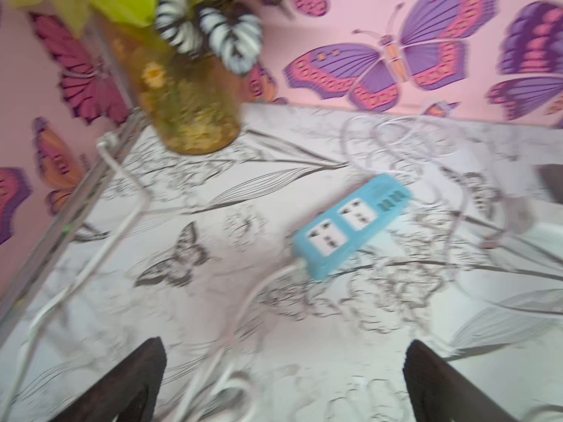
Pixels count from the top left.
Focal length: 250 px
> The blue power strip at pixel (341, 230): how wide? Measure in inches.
2.1
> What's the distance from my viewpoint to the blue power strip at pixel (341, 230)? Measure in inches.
10.7
